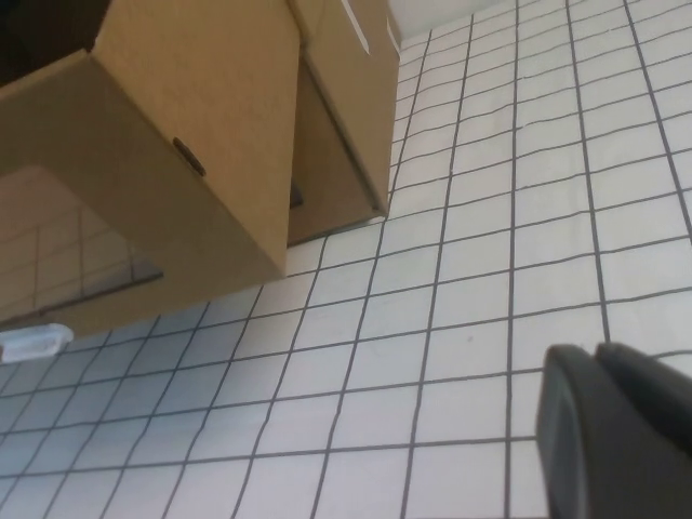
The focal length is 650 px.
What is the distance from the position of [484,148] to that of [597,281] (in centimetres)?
17.9

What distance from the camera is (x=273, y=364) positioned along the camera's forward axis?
424 mm

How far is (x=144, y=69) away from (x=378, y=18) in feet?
1.51

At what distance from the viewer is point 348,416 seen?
36.1cm

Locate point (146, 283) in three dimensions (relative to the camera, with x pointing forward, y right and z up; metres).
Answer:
(0.294, -0.086, -0.008)

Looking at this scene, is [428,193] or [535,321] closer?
[535,321]

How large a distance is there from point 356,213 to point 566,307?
0.620ft

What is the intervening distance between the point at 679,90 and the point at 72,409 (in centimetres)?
48.6

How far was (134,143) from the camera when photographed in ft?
0.76

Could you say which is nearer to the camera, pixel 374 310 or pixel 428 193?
pixel 374 310

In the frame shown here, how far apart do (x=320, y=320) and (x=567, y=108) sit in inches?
9.66

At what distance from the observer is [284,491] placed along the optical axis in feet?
1.13

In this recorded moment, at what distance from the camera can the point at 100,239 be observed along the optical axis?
0.29m

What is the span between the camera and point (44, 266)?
0.30 metres

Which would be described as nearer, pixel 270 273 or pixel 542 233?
pixel 270 273

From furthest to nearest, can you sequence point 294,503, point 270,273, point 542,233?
1. point 542,233
2. point 294,503
3. point 270,273

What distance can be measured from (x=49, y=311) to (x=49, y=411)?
0.23 metres

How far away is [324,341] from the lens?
0.42m

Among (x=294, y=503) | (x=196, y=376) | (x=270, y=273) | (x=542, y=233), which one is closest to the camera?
(x=270, y=273)

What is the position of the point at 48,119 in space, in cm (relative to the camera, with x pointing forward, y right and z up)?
(22.3, -9.8, 5.0)

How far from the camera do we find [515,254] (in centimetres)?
39.8

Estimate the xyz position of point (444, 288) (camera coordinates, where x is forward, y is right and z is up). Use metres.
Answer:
(0.404, 0.067, -0.013)

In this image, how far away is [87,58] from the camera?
0.675 feet
